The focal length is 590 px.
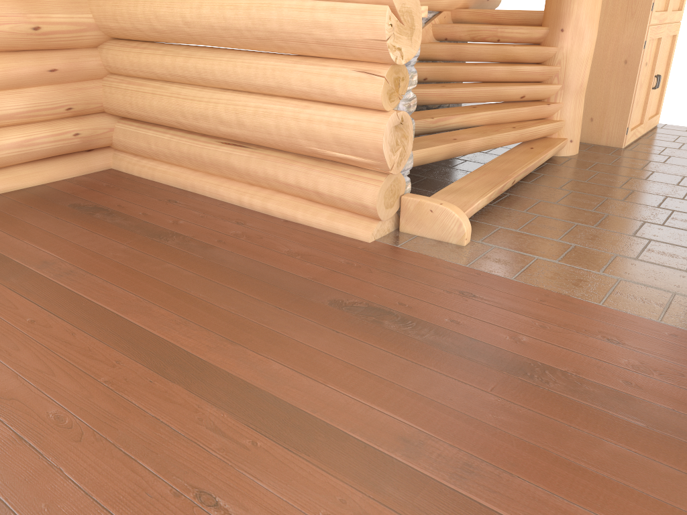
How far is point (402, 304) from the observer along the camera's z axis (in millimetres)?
3287

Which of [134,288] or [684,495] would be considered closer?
[684,495]

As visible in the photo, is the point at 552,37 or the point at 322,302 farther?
the point at 552,37

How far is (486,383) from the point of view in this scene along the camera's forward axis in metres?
2.62

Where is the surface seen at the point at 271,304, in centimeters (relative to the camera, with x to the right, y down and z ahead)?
(-40, 26, 327)

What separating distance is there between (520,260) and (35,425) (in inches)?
114

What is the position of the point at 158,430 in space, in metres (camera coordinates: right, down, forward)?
(-0.72, 0.67, 2.31)

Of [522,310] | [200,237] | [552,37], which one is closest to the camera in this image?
[522,310]

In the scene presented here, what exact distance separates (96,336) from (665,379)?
8.79 ft

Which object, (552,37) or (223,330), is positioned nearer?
(223,330)

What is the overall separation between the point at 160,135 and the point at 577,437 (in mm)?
4344

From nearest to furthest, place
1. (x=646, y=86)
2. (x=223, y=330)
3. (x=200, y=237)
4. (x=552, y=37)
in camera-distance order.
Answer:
1. (x=223, y=330)
2. (x=200, y=237)
3. (x=552, y=37)
4. (x=646, y=86)

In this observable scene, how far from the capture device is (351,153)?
3.99 m

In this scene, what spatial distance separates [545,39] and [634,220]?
8.33 feet

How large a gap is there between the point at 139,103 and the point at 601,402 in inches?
174

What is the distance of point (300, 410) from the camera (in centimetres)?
244

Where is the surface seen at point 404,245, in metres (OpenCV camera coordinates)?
(0.42, -0.09, 4.08)

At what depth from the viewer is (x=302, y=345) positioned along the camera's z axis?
2890 millimetres

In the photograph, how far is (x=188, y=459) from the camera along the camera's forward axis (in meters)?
2.17

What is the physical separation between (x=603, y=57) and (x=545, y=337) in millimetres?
4924

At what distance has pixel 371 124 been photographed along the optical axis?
12.5 feet

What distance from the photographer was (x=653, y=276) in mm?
3667

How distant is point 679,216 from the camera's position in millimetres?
4690
